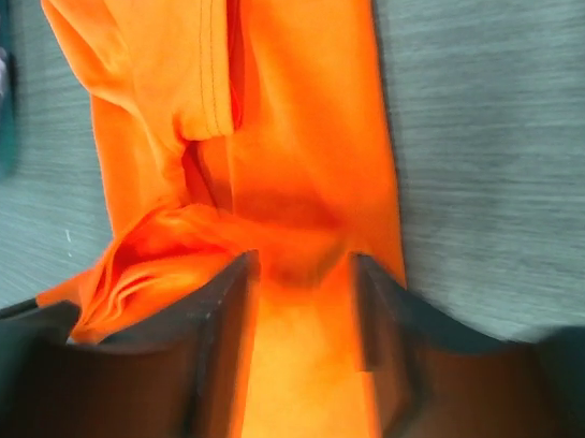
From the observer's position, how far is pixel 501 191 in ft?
0.524

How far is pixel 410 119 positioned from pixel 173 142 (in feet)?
0.388

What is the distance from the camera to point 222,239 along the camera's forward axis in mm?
200

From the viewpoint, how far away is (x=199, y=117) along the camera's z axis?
0.201 metres

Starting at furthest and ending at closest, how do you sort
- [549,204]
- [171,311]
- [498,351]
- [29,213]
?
[29,213] > [549,204] > [171,311] > [498,351]

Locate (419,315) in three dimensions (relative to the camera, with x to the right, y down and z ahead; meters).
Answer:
(0.027, 0.020, 0.088)

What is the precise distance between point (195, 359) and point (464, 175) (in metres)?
0.136

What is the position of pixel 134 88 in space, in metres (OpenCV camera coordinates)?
(-0.085, -0.070, 0.228)

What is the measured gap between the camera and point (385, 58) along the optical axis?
0.181 m

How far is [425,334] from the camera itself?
7.6 centimetres

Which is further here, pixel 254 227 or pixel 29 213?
pixel 29 213

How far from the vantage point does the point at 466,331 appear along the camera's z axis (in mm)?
79

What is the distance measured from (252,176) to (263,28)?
69 millimetres

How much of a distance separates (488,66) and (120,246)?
185 millimetres

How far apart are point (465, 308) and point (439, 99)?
0.088 meters

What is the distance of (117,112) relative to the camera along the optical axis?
0.265m

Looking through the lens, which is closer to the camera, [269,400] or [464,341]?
[464,341]

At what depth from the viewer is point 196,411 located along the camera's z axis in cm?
7.3

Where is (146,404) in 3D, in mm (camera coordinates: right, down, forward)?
(-19, 25, 57)

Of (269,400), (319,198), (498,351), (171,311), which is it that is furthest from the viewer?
(269,400)

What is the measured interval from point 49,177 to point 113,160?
15.9cm

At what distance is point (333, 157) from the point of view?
18.8 centimetres

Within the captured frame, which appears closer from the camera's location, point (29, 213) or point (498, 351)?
point (498, 351)
